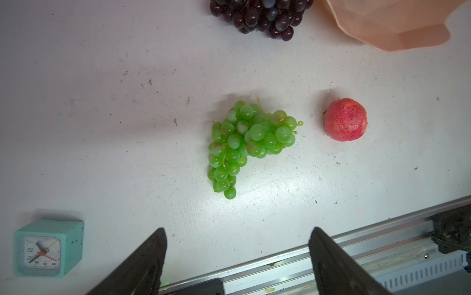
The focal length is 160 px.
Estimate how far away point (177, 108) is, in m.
0.25
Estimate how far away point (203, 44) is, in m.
0.24
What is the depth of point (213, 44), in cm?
24.7
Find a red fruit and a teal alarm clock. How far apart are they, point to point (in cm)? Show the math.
Red fruit: pixel (346, 114), depth ≈ 23.6 cm
Teal alarm clock: pixel (48, 241), depth ≈ 21.4 cm
Gap across the image ≈ 43.3 cm
Depth gap = 23.6 − 21.4 = 2.2 cm
Straight-line distance = √(gap across the image² + depth gap²) = √(43.3² + 2.2²) = 43.4 cm
